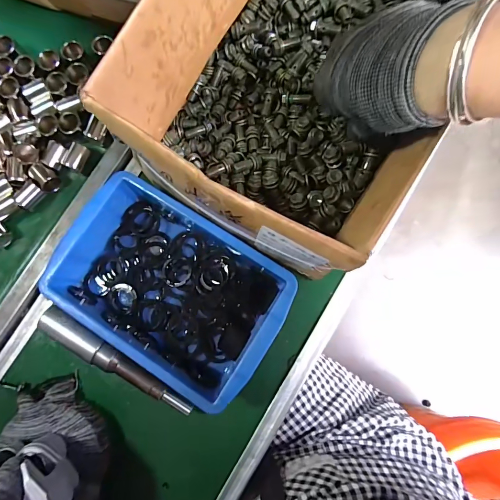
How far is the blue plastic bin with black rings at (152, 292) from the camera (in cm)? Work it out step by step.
Opposite edges: (68, 230), (262, 360)
Physical size ≈ 22.7 cm
Size in pixels = √((262 − 68)² + (360 − 230)²) = 234 px
Focal length ≈ 340 px
Distance from the camera = focal length × physical size / size in pixels = 340 × 22.7 / 234 = 33.0 cm
